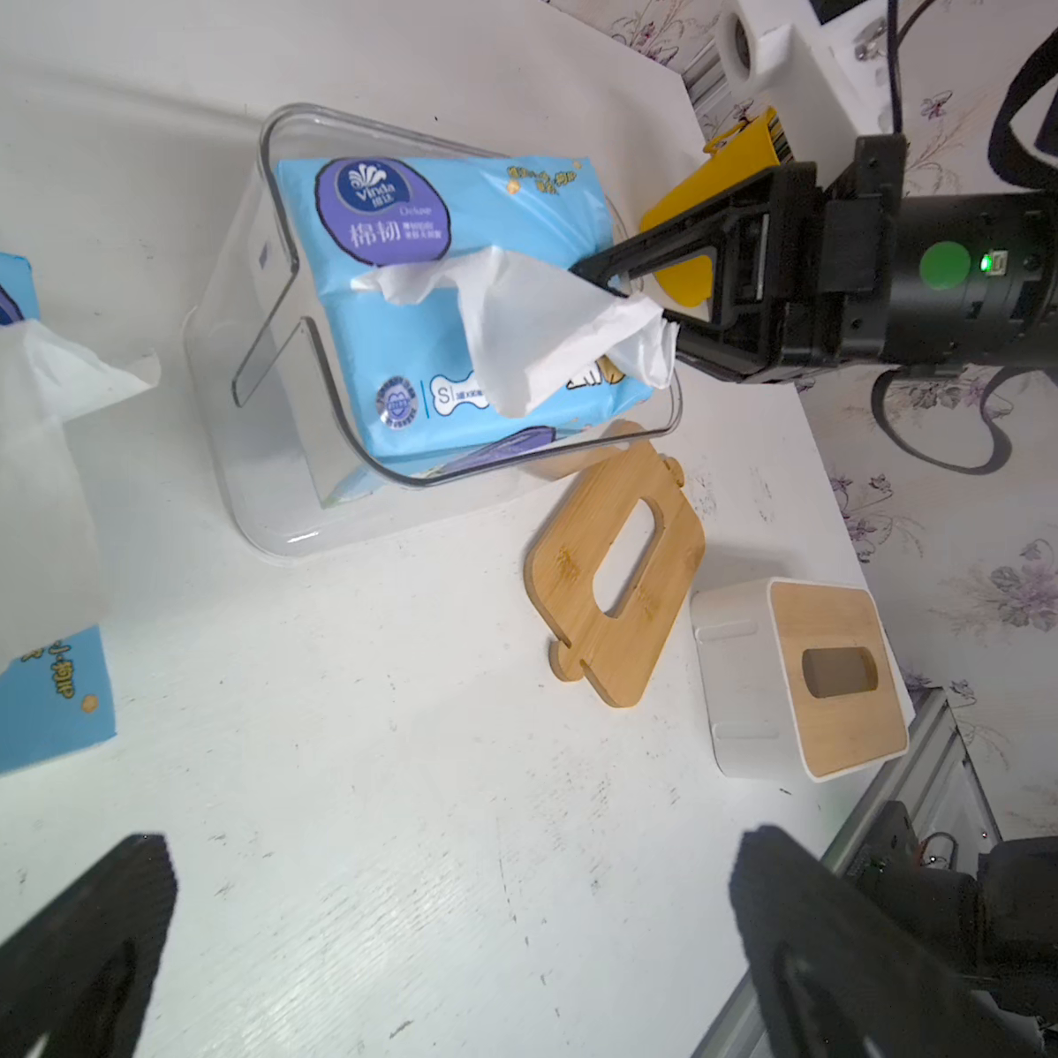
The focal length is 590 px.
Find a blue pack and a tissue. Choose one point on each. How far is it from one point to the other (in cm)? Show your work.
Blue pack: at (376, 209), depth ≈ 18.1 cm
Tissue: at (541, 323), depth ≈ 18.2 cm
Difference in the image plane ≈ 6.0 cm
Depth difference = 18.2 − 18.1 = 0.1 cm
Total distance = √(difference in the image plane² + depth difference²) = √(6.0² + 0.1²) = 6.0 cm
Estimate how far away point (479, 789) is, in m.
0.29
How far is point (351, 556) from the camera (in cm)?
27.6
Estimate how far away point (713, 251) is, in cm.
23.3
